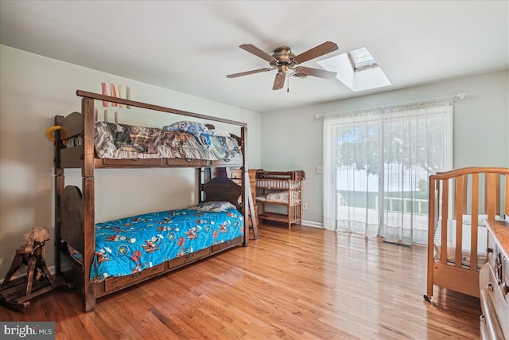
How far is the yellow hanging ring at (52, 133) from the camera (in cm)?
244.5
